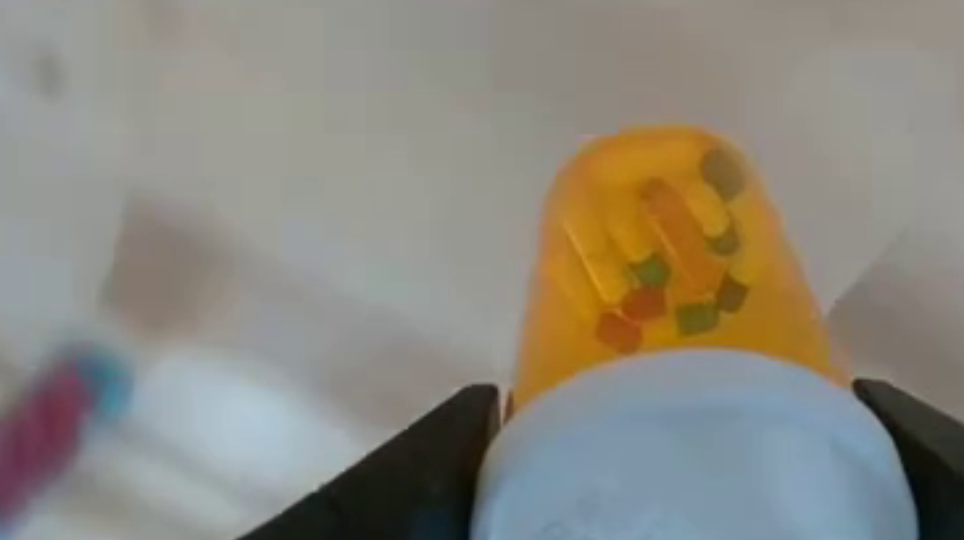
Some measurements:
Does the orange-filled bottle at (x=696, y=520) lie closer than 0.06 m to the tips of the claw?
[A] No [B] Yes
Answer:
[B]
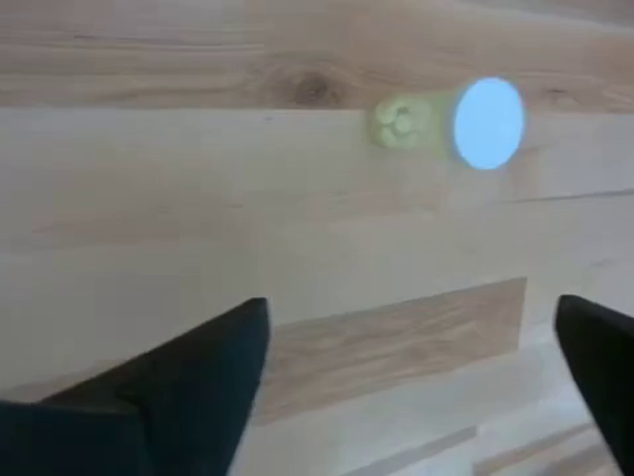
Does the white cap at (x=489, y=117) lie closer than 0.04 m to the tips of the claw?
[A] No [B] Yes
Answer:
[A]
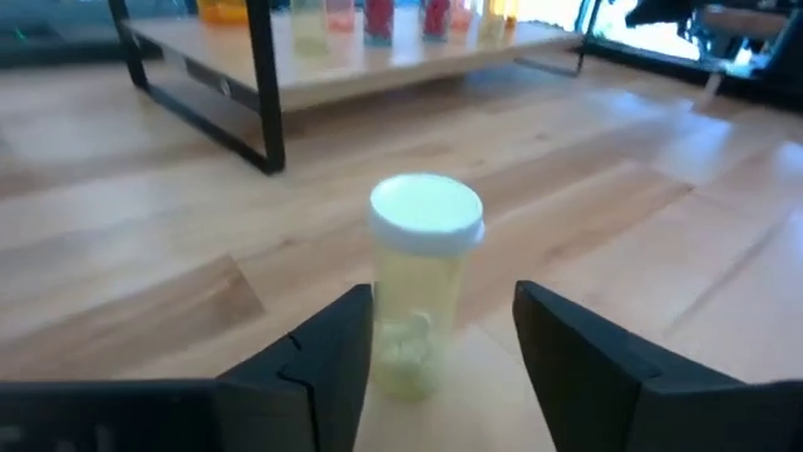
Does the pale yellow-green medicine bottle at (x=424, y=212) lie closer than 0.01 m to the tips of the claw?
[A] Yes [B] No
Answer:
[B]
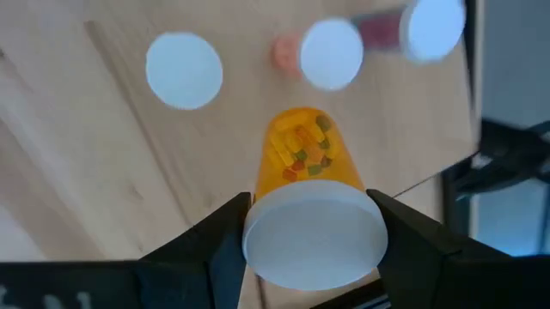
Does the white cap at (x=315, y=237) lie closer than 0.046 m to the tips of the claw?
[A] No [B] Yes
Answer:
[B]
